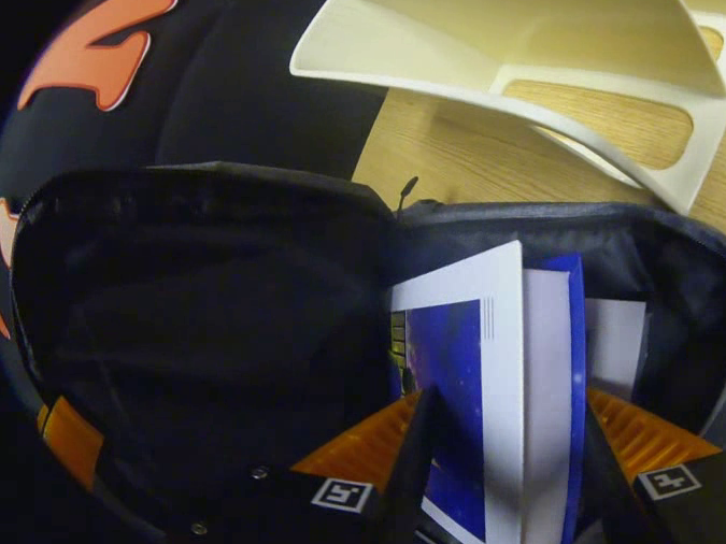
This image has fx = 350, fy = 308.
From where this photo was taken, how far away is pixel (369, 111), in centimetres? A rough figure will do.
50 cm.
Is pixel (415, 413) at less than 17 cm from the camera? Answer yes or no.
Yes.
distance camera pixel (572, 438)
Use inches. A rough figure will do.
3 in.
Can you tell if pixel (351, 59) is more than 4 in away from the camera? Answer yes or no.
Yes.
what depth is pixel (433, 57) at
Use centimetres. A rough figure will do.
23 cm.
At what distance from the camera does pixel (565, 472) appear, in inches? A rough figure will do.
3 in.
